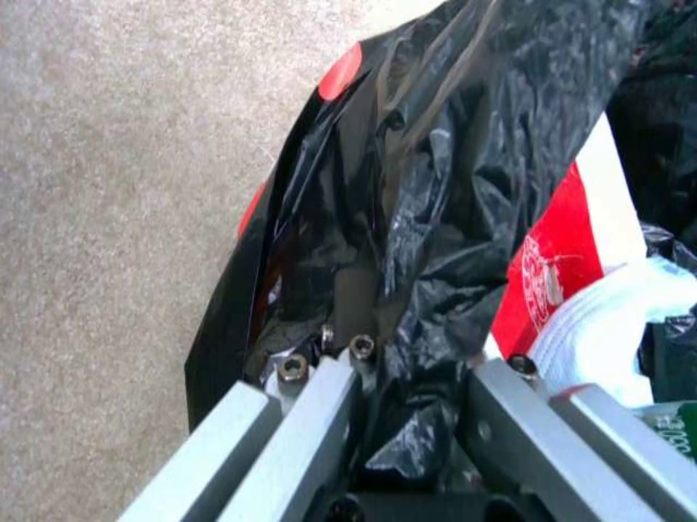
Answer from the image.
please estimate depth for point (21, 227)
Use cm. It's about 29.2 centimeters away.
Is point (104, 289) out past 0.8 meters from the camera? No.
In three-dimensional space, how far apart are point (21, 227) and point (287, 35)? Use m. approx 0.312 meters
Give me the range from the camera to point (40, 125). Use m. Approximately 0.312 meters.
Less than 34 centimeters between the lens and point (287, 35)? No.
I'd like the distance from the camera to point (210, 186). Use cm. Somewhere near 35.8 centimeters.
